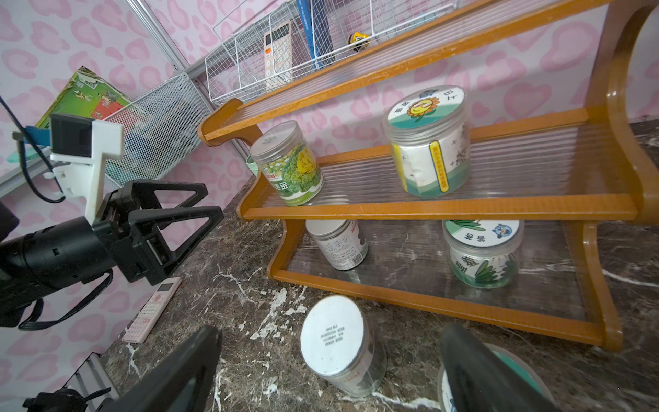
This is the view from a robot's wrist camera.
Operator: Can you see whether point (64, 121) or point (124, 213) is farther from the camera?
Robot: Point (124, 213).
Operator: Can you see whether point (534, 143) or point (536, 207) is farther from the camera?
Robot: Point (534, 143).
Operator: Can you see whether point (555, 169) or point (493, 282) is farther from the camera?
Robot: Point (493, 282).
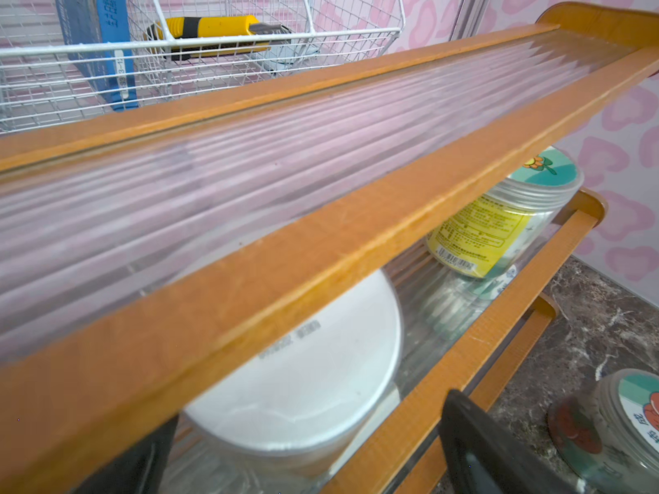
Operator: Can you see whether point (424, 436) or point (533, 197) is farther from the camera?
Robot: Point (533, 197).
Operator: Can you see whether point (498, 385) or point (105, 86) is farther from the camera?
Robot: Point (498, 385).
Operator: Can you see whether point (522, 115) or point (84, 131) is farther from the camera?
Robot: Point (522, 115).
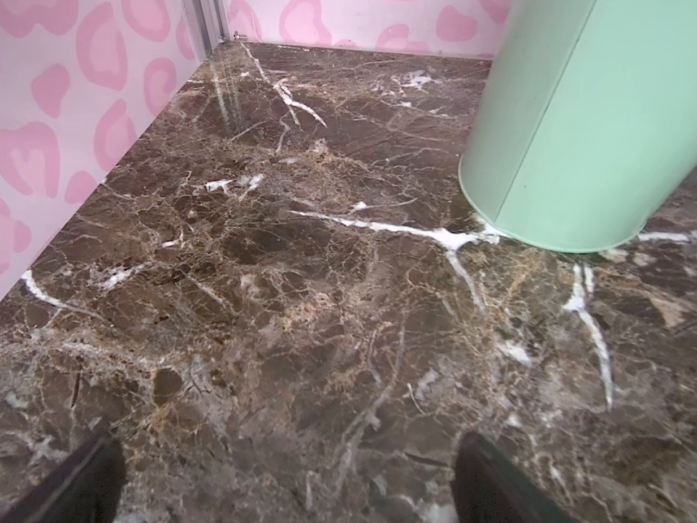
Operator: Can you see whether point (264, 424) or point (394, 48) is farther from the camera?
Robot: Point (394, 48).
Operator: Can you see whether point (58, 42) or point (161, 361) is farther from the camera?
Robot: Point (58, 42).
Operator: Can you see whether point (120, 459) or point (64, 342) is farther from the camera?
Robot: Point (64, 342).
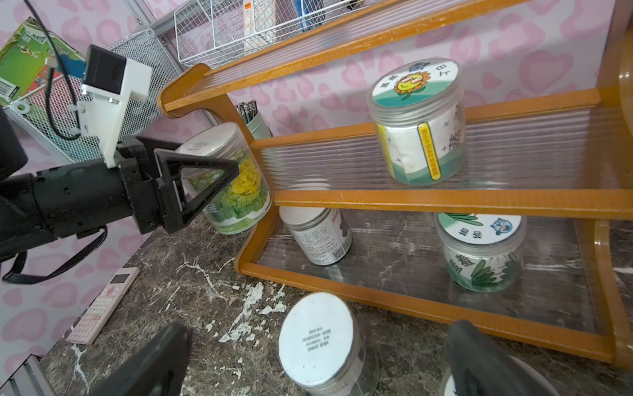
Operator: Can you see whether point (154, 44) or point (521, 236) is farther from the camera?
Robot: Point (154, 44).
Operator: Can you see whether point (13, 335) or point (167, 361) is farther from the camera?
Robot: Point (13, 335).
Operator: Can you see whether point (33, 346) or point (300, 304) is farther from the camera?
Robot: Point (33, 346).
